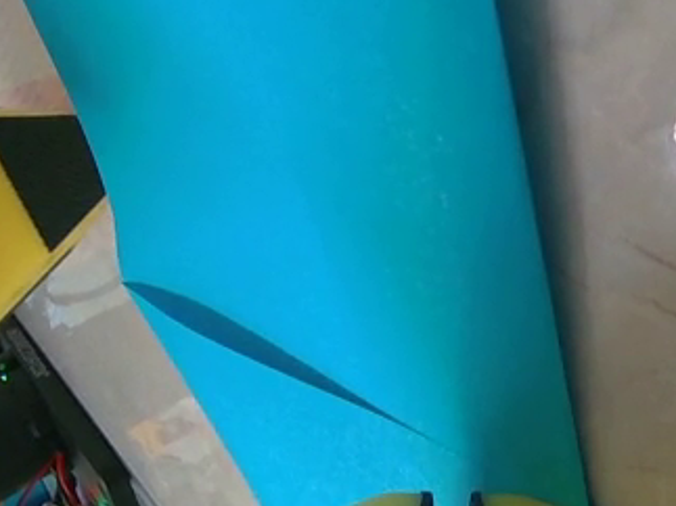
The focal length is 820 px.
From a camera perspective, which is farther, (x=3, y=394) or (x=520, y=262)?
(x=3, y=394)

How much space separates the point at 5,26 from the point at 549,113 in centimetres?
16.8

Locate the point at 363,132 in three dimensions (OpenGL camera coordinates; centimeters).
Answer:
(0.2, 1.1, -7.5)

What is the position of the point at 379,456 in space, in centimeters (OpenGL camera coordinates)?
(0.6, -2.6, -10.6)

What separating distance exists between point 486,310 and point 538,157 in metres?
0.015

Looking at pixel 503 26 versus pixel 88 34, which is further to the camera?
pixel 88 34

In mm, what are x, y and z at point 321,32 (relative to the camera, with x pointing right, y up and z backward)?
(-1, 19, -72)

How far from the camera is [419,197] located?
72 mm

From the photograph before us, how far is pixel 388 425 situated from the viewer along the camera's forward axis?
0.100 meters

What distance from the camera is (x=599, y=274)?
65 millimetres

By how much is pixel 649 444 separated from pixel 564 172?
0.025 metres

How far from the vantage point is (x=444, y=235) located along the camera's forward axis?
7.2 centimetres

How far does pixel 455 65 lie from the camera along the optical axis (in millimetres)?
61

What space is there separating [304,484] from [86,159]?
0.250ft

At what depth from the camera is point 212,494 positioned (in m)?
0.231

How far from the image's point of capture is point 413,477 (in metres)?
0.101

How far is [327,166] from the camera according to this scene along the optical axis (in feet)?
0.269

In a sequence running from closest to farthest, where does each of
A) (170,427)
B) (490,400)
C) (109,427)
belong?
(490,400)
(170,427)
(109,427)

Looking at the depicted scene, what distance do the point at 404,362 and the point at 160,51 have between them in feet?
0.154

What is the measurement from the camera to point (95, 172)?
16.6 cm

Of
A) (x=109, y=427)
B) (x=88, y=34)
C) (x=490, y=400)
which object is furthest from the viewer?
(x=109, y=427)

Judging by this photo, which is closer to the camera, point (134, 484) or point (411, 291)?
point (411, 291)

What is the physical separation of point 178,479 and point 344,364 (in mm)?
178
